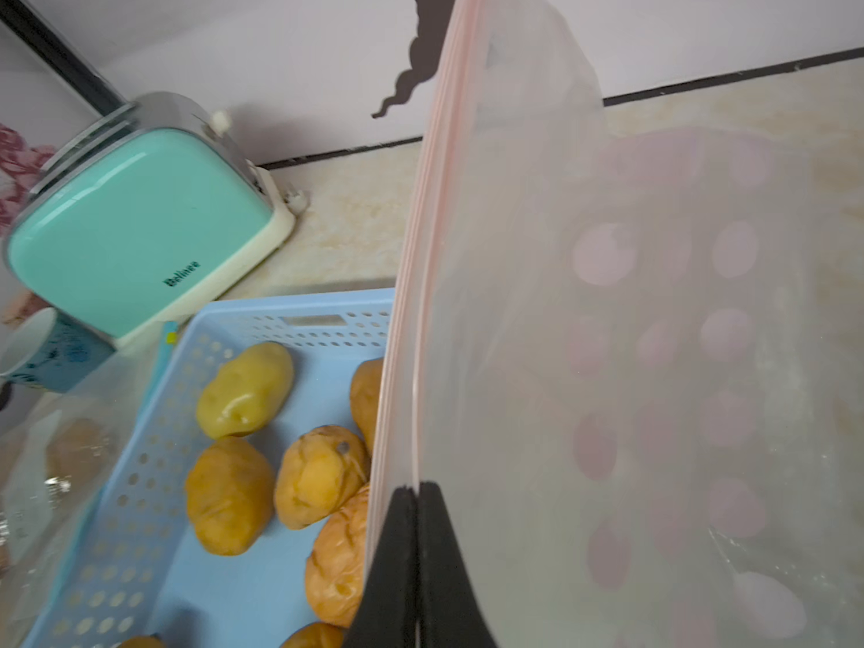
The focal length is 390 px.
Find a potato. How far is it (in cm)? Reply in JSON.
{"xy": [325, 461], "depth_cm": 25.7}
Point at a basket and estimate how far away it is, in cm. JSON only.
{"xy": [144, 584], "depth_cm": 31.5}
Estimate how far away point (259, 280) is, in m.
0.503
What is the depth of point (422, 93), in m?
0.522
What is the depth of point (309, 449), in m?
0.264
